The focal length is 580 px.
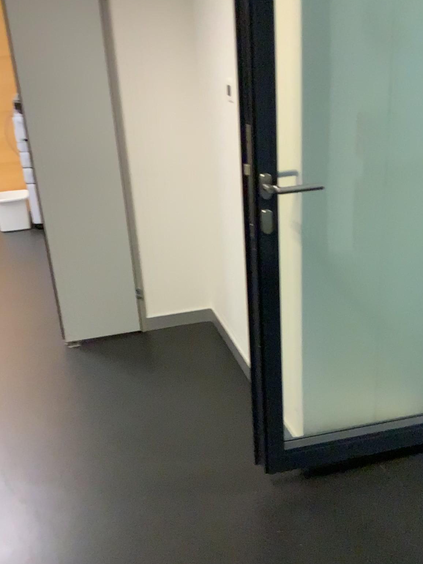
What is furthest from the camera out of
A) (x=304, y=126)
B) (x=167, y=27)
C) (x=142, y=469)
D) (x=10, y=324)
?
(x=10, y=324)

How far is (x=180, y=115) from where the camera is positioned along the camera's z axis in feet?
9.78

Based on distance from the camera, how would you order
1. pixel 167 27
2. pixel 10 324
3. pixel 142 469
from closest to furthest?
pixel 142 469 → pixel 167 27 → pixel 10 324

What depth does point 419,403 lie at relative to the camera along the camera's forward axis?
216 centimetres

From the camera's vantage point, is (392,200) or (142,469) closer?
(392,200)

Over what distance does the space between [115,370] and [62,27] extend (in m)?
1.64

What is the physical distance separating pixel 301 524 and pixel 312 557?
0.13 metres

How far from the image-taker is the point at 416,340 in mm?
2063

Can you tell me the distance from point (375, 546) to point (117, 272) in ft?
6.52

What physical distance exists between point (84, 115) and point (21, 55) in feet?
1.25

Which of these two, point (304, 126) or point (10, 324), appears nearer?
point (304, 126)

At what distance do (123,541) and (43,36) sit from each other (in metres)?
2.21

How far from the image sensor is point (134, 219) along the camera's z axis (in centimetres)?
311

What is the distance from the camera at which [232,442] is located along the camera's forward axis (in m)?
2.24

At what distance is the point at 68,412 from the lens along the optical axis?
8.33 feet

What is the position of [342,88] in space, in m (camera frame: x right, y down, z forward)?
(0.38, -0.56, 1.69)

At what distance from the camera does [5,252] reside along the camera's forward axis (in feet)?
16.1

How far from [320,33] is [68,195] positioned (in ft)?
5.64

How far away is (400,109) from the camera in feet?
5.76

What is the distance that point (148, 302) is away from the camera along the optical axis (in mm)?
3317

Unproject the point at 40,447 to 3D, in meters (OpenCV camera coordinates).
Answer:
(-0.68, 0.66, 2.30)

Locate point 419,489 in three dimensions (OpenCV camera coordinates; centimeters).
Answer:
(68, 68, 190)

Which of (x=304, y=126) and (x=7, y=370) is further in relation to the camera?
(x=7, y=370)
